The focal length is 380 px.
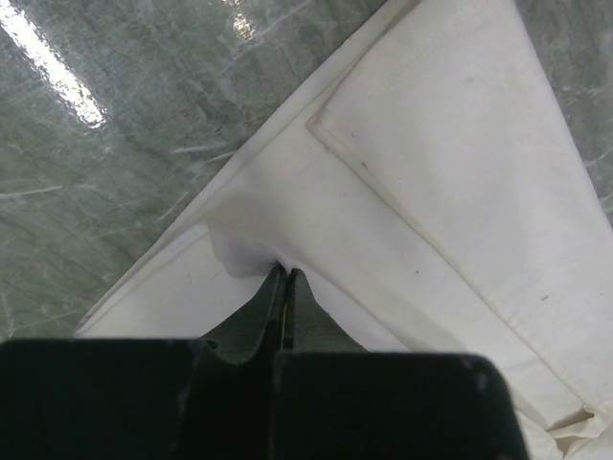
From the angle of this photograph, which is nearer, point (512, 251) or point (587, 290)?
point (512, 251)

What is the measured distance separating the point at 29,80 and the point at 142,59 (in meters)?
0.04

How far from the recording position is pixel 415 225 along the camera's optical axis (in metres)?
0.21

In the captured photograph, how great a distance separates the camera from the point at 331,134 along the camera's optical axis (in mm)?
179

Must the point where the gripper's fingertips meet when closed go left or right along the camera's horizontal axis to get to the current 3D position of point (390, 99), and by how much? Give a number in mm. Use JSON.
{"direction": "right", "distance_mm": 47}

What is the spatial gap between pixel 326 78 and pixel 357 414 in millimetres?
160

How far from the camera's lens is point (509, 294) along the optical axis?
0.27 meters

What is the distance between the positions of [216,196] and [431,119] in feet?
0.38

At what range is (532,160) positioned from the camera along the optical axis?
0.22 m

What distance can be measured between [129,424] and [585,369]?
423 millimetres

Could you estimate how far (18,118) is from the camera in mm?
144

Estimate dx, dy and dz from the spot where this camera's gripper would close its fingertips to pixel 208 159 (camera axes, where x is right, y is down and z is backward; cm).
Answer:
(-3.8, -5.1, -2.0)

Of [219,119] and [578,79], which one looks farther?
[578,79]

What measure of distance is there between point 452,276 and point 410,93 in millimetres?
122

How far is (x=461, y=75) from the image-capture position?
7.24 inches

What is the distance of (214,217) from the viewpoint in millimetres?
183

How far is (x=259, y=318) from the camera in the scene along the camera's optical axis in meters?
0.09

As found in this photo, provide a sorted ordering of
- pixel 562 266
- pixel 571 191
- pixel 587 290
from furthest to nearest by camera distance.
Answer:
pixel 587 290
pixel 562 266
pixel 571 191

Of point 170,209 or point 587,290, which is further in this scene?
point 587,290

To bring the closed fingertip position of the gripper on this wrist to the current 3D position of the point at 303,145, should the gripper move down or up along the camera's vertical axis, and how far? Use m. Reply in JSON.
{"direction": "up", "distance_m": 0.059}

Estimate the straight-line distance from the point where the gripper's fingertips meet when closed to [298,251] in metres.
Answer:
0.06

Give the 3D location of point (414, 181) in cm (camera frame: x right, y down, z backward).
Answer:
(5.9, -2.8, -20.3)

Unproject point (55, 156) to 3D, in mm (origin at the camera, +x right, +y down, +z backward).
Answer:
(-103, -31, -153)

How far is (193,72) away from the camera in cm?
15.2

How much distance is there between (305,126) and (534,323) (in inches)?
9.54

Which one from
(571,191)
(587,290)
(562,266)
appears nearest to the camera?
(571,191)

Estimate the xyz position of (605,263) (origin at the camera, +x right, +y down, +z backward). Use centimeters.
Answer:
(22.5, 2.3, -27.7)
